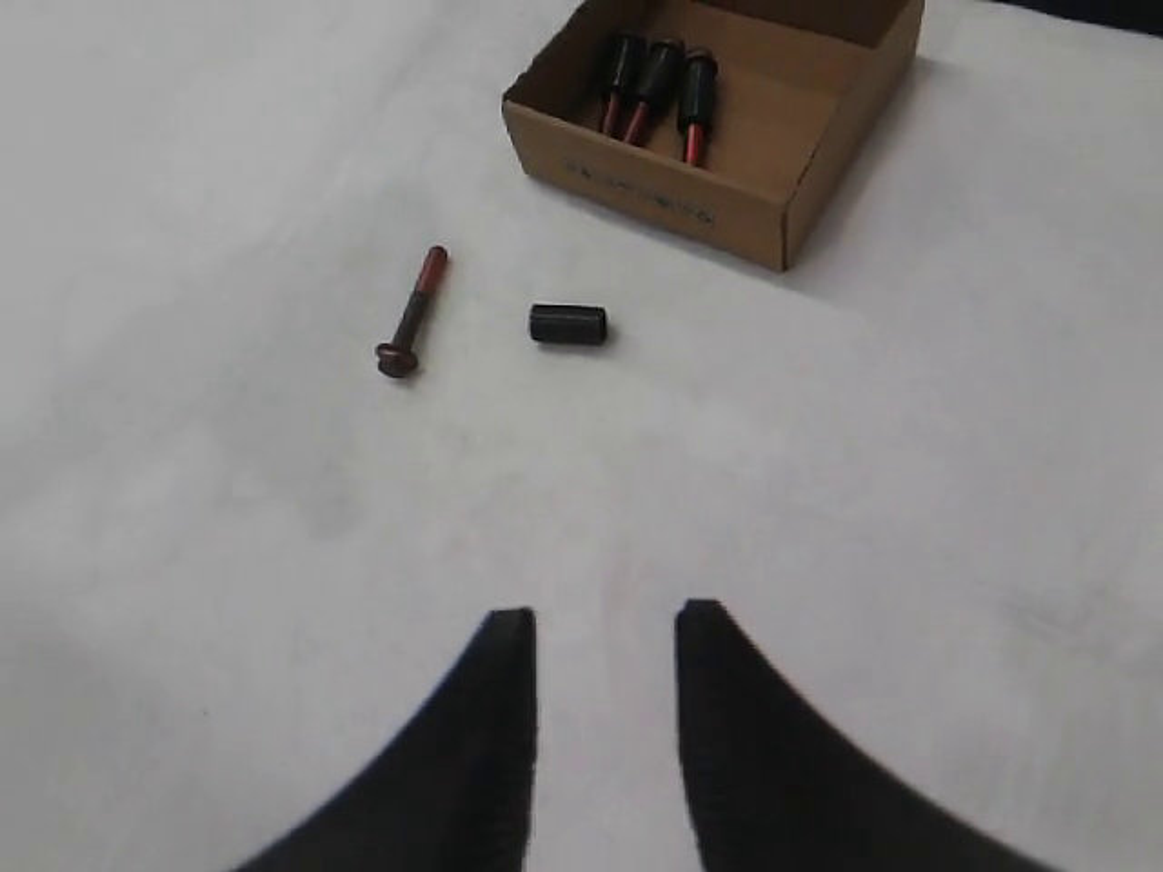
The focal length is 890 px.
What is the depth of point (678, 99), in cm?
43.7
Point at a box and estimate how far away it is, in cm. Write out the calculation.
Pixel: (809, 68)
Endpoints: (560, 30), (863, 140)
Apparent span = sqrt((863 - 560)^2 + (140 - 30)^2) = 322 px
Physical span: about 14.7 cm
Depth = focal length * physical span / apparent span = 890 * 14.7 / 322 = 40.6 cm
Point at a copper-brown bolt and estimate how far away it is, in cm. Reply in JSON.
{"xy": [397, 358], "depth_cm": 39.3}
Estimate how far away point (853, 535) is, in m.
0.336
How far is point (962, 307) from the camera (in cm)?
36.3
